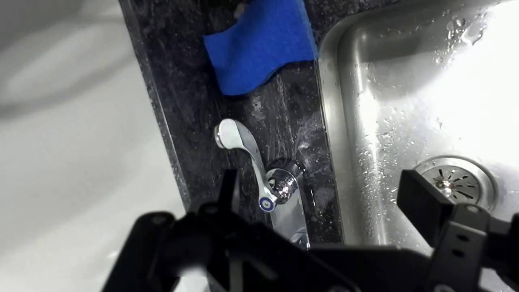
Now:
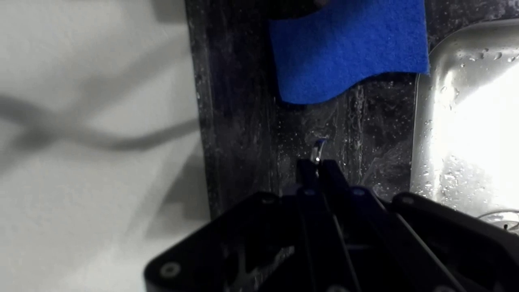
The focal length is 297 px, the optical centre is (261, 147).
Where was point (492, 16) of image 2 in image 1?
[352, 11]
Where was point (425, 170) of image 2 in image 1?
[366, 134]
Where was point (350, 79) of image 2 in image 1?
[265, 71]
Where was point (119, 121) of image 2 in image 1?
[94, 123]
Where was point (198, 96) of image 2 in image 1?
[151, 101]
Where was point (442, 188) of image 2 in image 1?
[383, 146]
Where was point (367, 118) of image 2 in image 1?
[288, 98]
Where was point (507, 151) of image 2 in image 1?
[425, 108]
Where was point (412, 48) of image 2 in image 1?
[299, 43]
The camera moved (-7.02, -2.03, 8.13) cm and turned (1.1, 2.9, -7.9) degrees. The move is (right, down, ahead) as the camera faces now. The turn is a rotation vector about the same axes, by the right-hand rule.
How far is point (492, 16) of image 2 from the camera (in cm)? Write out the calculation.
In image 1: (352, 11)
Lens distortion: small
With the camera's turn undone = (352, 11) rotated by (-1.1, -2.9, 7.9) degrees = (352, 32)
Disparity in x = 352 - 492 = -140 px
Pixels from centre = 352 - 261 = 91 px
Depth = (focal length * move right - pixels from centre * move ahead) / disparity = (297 * (-7.02) - 91 * 8.13) / (-140) = (-2084.94 - 739.83) / (-140) = -2824.77 / (-140) = 20.2 cm
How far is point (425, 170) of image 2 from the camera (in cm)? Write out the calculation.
In image 1: (366, 134)
Lens distortion: small
With the camera's turn undone = (366, 134) rotated by (-1.1, -2.9, 7.9) degrees = (350, 153)
Disparity in x = 350 - 425 = -75 px
Pixels from centre = 350 - 261 = 89 px
Depth = (focal length * move right - pixels from centre * move ahead) / disparity = (297 * (-7.02) - 89 * 8.13) / (-75) = (-2084.94 - 723.57) / (-75) = -2808.51 / (-75) = 37.4 cm
